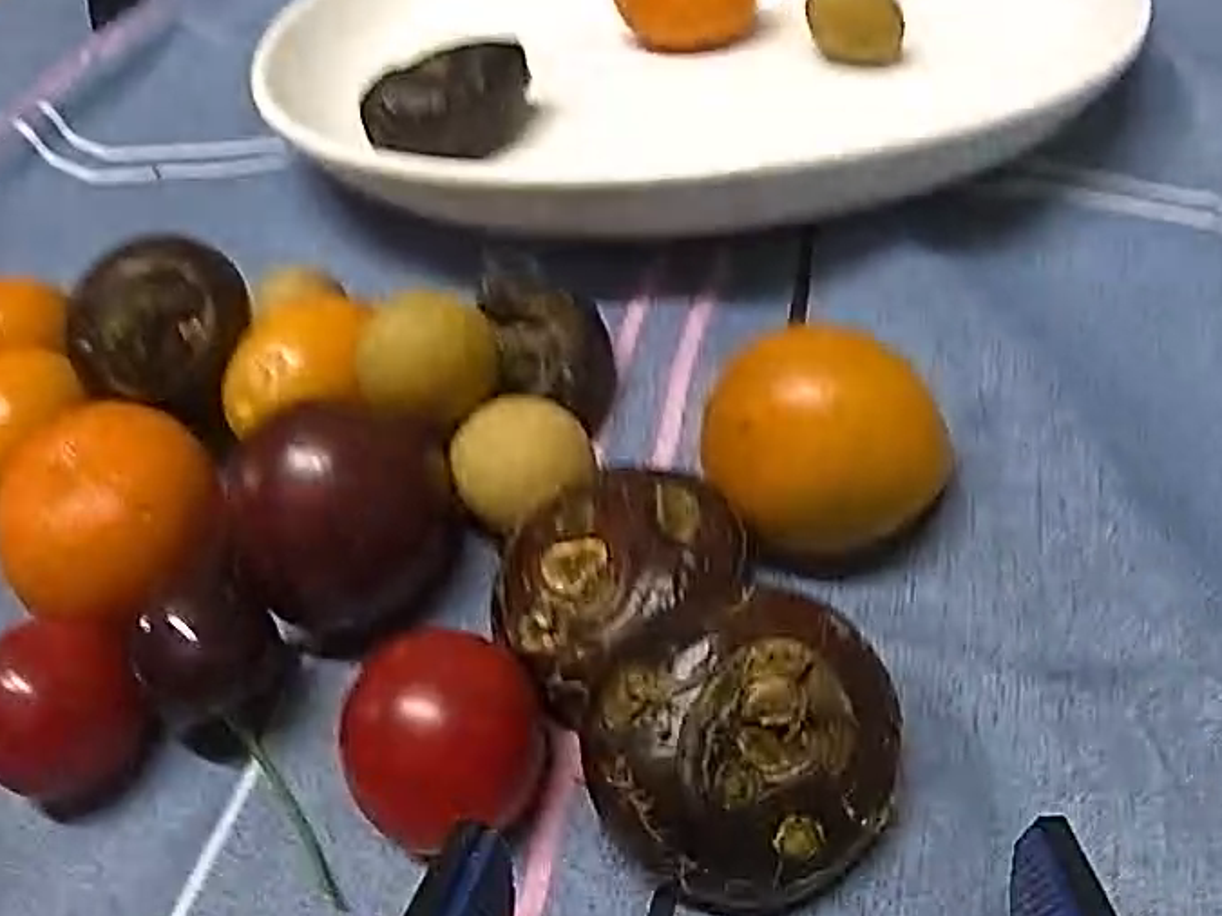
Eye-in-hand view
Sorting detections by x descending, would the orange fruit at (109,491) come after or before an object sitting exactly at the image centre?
after

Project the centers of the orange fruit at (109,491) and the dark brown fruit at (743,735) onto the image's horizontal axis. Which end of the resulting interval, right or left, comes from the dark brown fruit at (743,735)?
right

